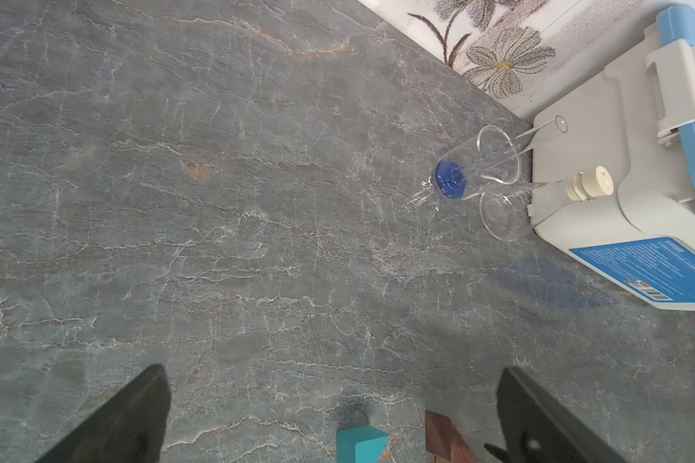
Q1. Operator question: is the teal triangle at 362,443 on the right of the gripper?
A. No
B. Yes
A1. B

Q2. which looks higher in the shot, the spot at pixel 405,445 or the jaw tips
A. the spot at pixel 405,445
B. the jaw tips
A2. B

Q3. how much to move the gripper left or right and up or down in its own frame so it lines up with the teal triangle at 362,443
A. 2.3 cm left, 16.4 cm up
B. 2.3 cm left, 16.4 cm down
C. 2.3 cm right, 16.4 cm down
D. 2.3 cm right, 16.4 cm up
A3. C

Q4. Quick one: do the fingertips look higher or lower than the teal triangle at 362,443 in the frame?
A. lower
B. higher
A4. B

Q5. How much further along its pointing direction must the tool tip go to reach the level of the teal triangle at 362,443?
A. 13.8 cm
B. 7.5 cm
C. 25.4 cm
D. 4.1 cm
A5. B

